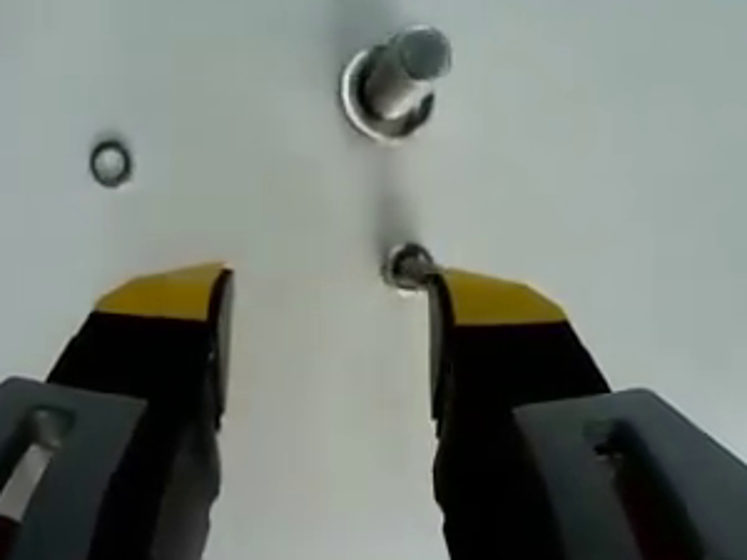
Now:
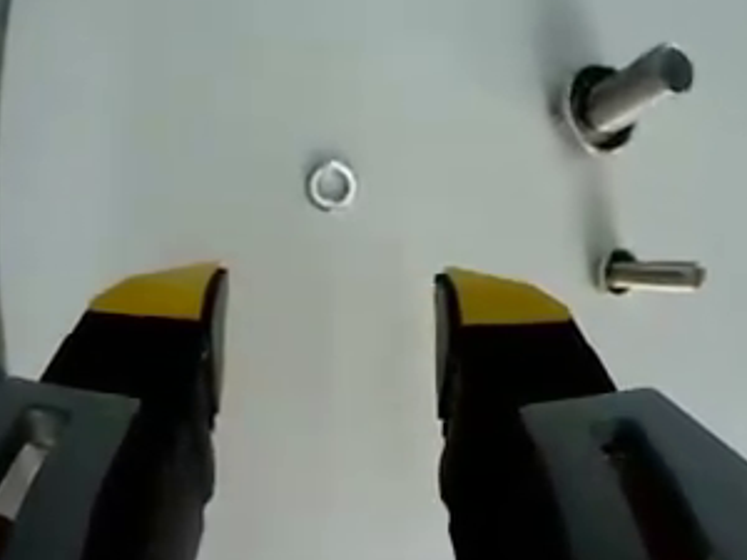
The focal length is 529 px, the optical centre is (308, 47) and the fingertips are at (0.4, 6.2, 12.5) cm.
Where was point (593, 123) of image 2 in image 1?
[377, 109]
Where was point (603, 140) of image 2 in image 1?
[392, 127]
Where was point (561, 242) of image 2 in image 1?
[346, 236]
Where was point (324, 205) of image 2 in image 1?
[104, 185]
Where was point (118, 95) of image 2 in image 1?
out of view
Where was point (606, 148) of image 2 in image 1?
[397, 135]
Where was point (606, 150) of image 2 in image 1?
[397, 138]
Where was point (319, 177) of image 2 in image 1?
[101, 159]
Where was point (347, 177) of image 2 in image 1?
[124, 160]
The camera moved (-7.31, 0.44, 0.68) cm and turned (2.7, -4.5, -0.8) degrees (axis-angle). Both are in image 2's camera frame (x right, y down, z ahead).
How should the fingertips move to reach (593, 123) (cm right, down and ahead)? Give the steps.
In image 1: (377, 109)
Lens distortion: too large to triangulate
Depth by eye ≈ 18.1 cm
Right of the camera ≈ 11.0 cm
Down from the camera ≈ 2.9 cm
Offset = (right, down, depth) - fingertips = (11.0, 2.9, 18.1) - (0.4, 6.2, 12.5) = (10.6, -3.3, 5.6) cm
Between the fingers? no
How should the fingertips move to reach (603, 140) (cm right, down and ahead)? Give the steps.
In image 1: (392, 127)
Lens distortion: too large to triangulate
Depth by eye ≈ 18.2 cm
Right of the camera ≈ 11.6 cm
Down from the camera ≈ 3.7 cm
Offset = (right, down, depth) - fingertips = (11.6, 3.7, 18.2) - (0.4, 6.2, 12.5) = (11.2, -2.5, 5.7) cm
Between the fingers? no
